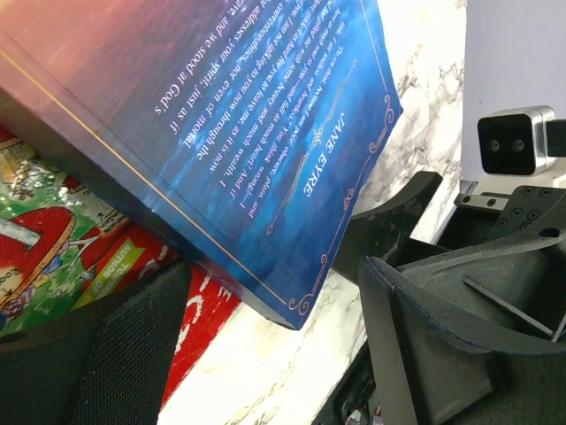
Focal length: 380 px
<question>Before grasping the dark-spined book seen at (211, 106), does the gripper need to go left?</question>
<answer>Yes</answer>
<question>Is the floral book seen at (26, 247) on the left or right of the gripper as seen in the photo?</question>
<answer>Left.</answer>
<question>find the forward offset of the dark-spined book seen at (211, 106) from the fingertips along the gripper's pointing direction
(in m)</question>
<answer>Estimated 0.018 meters.</answer>
